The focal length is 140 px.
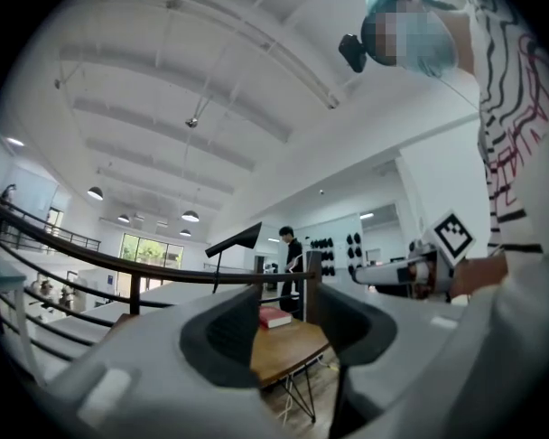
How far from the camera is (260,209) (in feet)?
9.755

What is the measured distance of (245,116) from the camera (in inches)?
89.00

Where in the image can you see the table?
(283, 346)

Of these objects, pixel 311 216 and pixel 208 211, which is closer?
pixel 311 216

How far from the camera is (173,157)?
3.487m

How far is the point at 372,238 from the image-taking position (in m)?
5.254

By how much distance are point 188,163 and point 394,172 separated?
5.882 m

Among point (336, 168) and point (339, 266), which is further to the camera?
point (339, 266)

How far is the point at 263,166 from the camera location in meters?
3.548

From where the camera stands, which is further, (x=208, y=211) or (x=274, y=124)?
(x=208, y=211)

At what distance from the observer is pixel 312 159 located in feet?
6.631

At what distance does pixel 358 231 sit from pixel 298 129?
2.860 meters

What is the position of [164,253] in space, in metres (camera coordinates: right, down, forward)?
(-5.308, 1.634, 5.598)

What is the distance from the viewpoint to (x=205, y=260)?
677.2cm

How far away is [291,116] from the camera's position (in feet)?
7.751

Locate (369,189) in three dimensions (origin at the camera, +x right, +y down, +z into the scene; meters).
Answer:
(2.501, -0.801, 3.075)

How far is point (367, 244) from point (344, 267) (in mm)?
3279

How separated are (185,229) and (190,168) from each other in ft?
11.080
